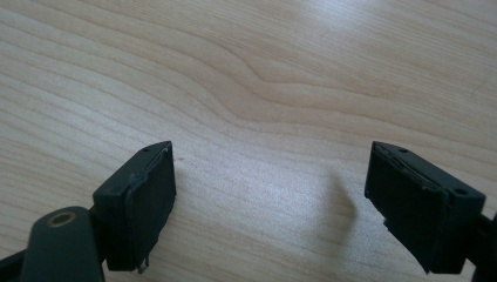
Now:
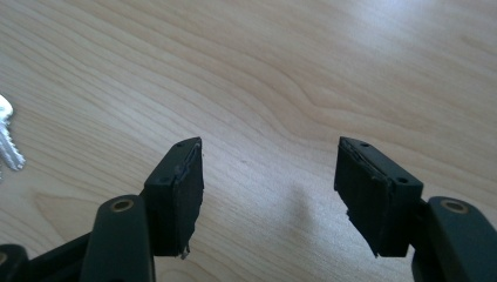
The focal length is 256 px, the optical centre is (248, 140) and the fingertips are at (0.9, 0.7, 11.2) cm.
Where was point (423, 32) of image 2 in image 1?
out of view
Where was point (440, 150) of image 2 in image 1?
[409, 118]
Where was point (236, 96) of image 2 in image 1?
[166, 80]
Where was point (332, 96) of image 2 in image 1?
[283, 69]
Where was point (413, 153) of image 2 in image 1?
[381, 124]
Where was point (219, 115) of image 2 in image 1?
[147, 105]
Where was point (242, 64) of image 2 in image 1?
[172, 41]
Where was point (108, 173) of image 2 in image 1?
out of view
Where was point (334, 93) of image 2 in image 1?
[286, 65]
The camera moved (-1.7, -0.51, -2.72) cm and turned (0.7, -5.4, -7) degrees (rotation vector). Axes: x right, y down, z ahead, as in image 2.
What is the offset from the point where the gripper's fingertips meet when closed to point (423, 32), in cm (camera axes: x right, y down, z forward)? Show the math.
Same point in image 1: out of view, so can't triangulate
Depth by eye ≈ 18.4 cm
Right of the camera ≈ 12.8 cm
Down from the camera ≈ -7.9 cm
From the fingertips = (right, down, depth) - fingertips = (12.8, -7.9, 18.4) - (0.9, 0.7, 11.2) = (11.9, -8.6, 7.2) cm
Between the fingers? no
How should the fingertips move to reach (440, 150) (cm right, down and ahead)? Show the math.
Same point in image 1: (409, 118)
Lens distortion: small
Without the rotation = (409, 118) rotated by (-0.7, 5.4, 7) degrees = (446, 142)
Shift in y = 142 - 150 = -8 px, too small to triangulate
Depth by eye ≈ 14.8 cm
Right of the camera = (x - centre x) · depth / focal length = (440 - 248) · 14.8 / 256 = 11.1 cm
Down from the camera = (y - centre y) · depth / focal length = (150 - 140) · 14.8 / 256 = 0.6 cm
From the fingertips = (right, down, depth) - fingertips = (11.1, 0.6, 14.8) - (0.9, 0.7, 11.2) = (10.2, -0.1, 3.6) cm
Between the fingers? no
